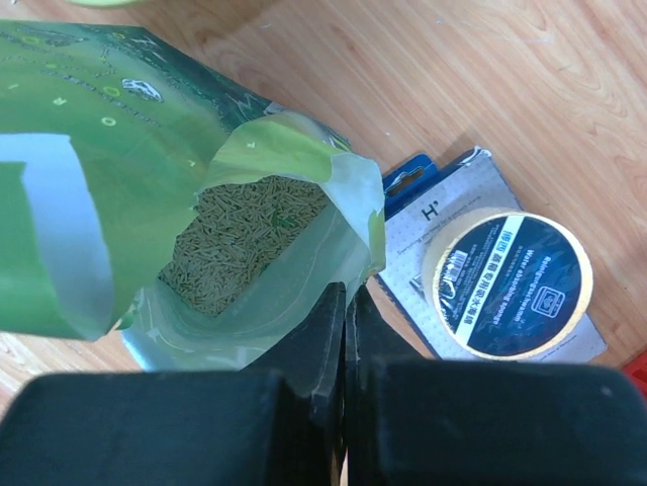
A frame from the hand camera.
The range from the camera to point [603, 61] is 32 cm.
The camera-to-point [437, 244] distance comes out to 30 cm.
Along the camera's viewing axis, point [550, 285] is 28 cm out.
